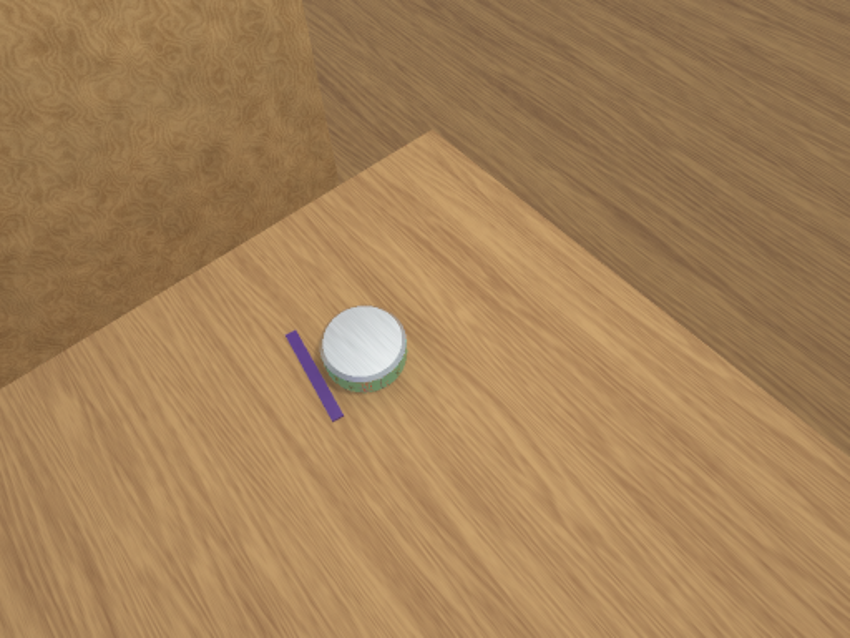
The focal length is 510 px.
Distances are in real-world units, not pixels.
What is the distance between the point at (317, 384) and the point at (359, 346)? 5.9 cm
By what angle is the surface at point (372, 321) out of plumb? 90 degrees
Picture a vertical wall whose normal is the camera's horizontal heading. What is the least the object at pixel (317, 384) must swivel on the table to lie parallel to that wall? 58 degrees
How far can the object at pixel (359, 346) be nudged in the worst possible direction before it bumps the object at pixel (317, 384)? 0.7 cm
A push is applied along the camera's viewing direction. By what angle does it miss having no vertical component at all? 61 degrees
